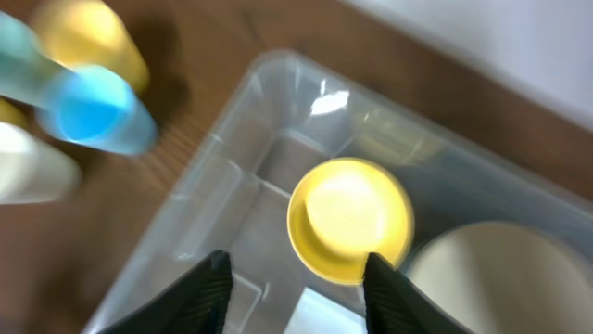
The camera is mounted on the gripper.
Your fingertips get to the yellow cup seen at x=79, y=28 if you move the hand 22.9 cm to the left, 7.3 cm up and 27.3 cm forward.
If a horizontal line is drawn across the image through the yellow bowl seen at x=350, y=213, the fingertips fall below it.
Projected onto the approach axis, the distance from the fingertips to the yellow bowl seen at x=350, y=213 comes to 18.8 cm.
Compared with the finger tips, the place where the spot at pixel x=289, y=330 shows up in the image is lower.
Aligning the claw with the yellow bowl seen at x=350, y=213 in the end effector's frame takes 5.7 cm to the right and 10.1 cm down.
